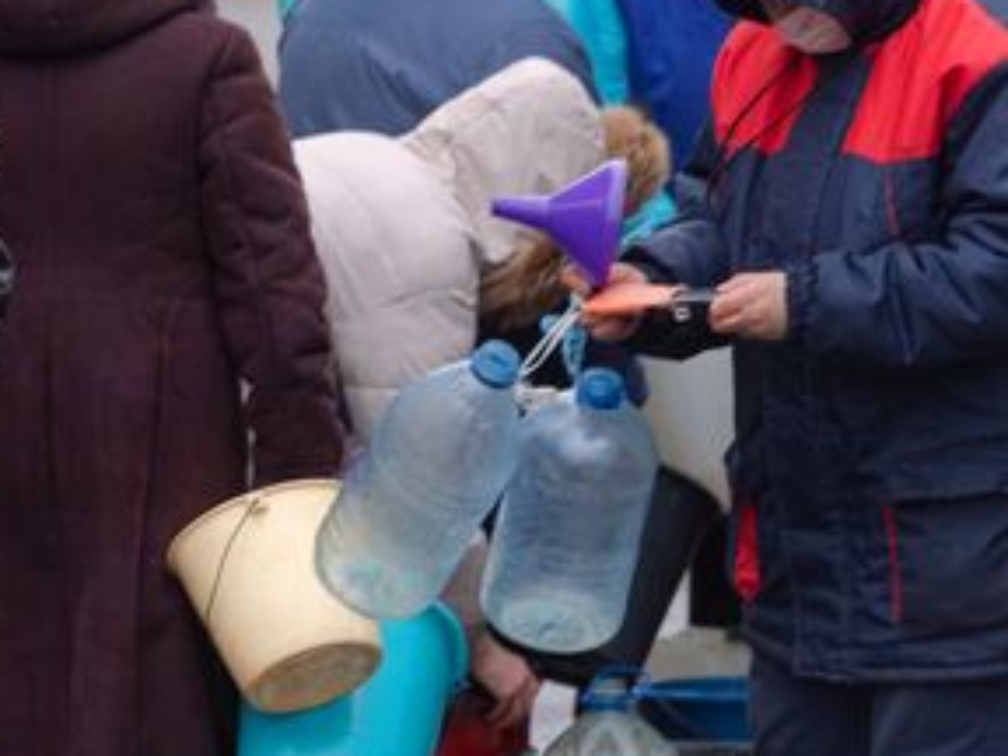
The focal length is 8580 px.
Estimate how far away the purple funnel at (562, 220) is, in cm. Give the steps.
Edge pixels: (492, 213), (625, 213)
True size ≈ 17.1 cm
Apparent size = 625 - 492 = 133 px
Distance from the camera = focal length * true size / apparent size = 8580 * 17.1 / 133 = 1103.1 cm
